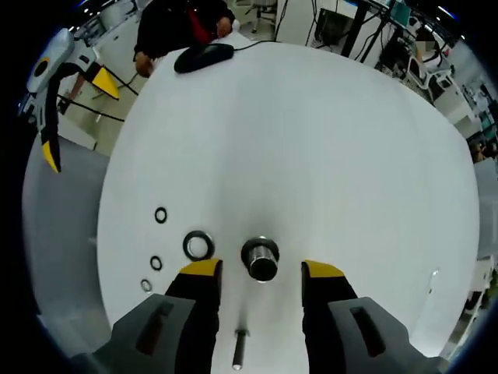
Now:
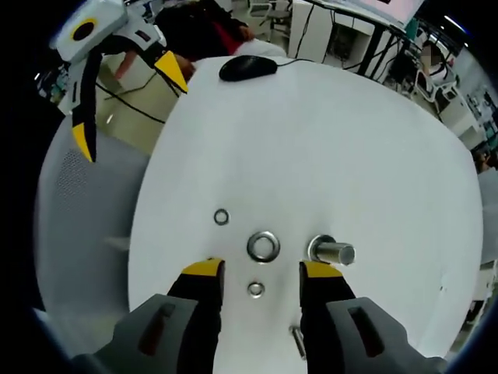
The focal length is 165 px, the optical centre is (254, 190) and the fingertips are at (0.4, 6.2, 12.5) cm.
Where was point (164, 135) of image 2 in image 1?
[123, 135]
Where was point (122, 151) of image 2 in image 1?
[87, 156]
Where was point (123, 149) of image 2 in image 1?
[88, 154]
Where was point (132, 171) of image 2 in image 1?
[97, 173]
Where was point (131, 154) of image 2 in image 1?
[94, 158]
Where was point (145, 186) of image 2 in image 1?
[106, 188]
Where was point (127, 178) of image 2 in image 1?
[93, 181]
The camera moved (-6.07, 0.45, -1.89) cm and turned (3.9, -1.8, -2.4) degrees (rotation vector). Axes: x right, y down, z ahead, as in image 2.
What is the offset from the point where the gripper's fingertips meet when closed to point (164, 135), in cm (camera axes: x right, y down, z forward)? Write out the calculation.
Match in image 1: (123, 135)
Lens distortion: too large to triangulate
Depth by eye ≈ 22.8 cm
Right of the camera ≈ -14.5 cm
Down from the camera ≈ -9.0 cm
Offset = (right, down, depth) - fingertips = (-14.5, -9.0, 22.8) - (0.4, 6.2, 12.5) = (-14.9, -15.2, 10.3) cm
Would the fingertips close on that exact spot? no
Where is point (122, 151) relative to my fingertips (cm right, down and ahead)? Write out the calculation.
Match in image 1: (87, 156)
Lens distortion: too large to triangulate
Depth by eye ≈ 18.5 cm
Right of the camera ≈ -19.9 cm
Down from the camera ≈ -5.9 cm
Offset = (right, down, depth) - fingertips = (-19.9, -5.9, 18.5) - (0.4, 6.2, 12.5) = (-20.3, -12.1, 6.0) cm
Would the fingertips close on that exact spot? no
